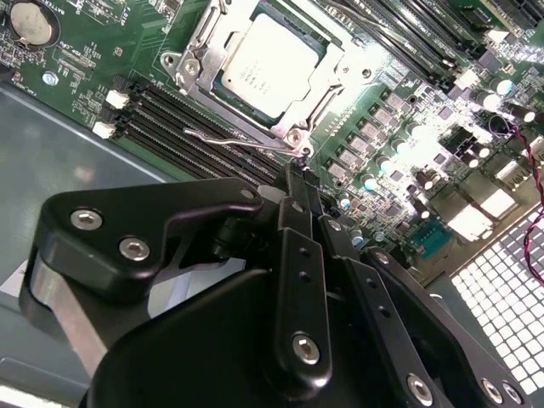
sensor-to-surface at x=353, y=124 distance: 20.1 cm
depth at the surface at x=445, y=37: 17.4 cm
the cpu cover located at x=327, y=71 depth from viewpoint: 18.0 cm
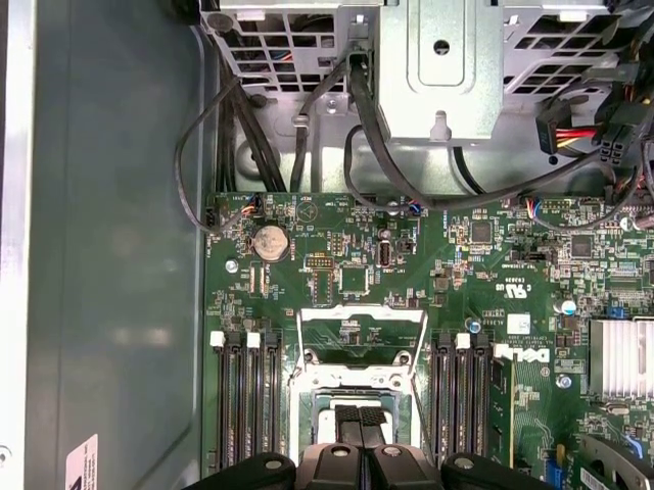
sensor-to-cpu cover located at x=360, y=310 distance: 23.7 cm
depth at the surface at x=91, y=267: 13.4 cm
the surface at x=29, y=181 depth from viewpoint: 9.4 cm
